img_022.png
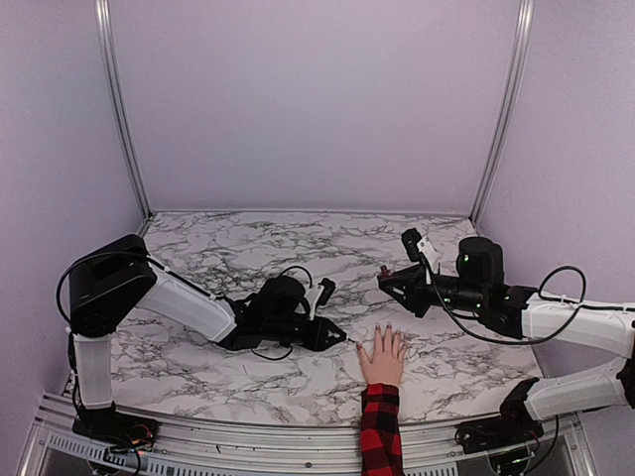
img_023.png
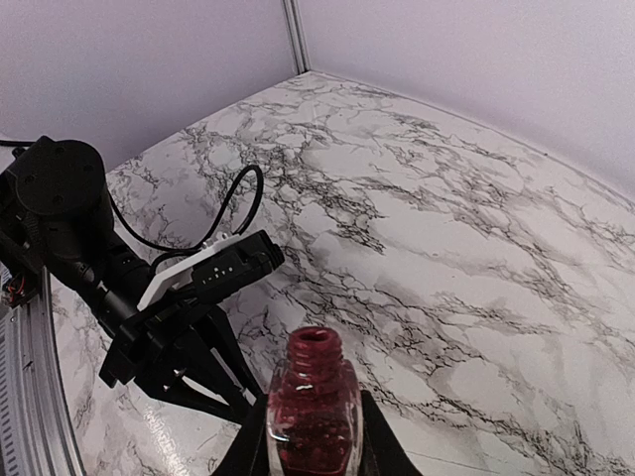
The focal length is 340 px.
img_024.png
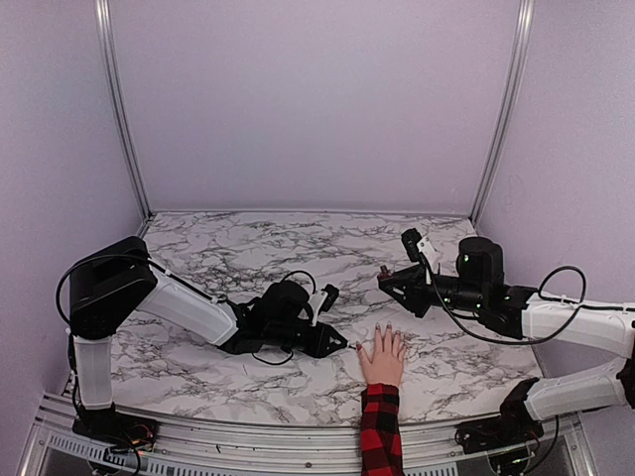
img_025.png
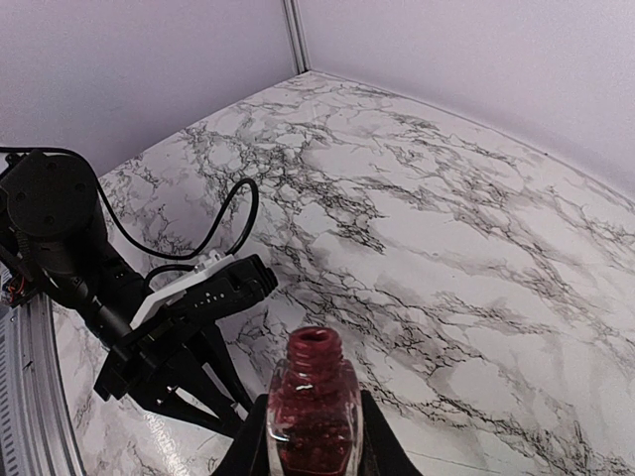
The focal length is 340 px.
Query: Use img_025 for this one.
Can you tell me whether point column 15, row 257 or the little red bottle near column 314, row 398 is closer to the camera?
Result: the little red bottle near column 314, row 398
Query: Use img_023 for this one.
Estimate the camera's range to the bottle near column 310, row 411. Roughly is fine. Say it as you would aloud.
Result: sixty-eight millimetres
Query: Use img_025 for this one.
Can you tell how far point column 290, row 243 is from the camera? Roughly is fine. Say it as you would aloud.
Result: three hundred ninety-two millimetres
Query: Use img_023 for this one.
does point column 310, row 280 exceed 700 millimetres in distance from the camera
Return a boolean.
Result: false
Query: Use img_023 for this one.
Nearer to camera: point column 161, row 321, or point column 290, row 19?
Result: point column 161, row 321
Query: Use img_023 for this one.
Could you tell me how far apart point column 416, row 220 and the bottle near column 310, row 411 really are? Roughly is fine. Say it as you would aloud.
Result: three hundred forty-five millimetres
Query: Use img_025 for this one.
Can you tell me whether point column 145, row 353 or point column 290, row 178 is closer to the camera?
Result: point column 145, row 353
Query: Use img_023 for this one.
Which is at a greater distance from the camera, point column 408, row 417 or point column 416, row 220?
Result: point column 416, row 220
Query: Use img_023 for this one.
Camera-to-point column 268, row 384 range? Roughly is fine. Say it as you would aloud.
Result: two hundred seventy-seven millimetres
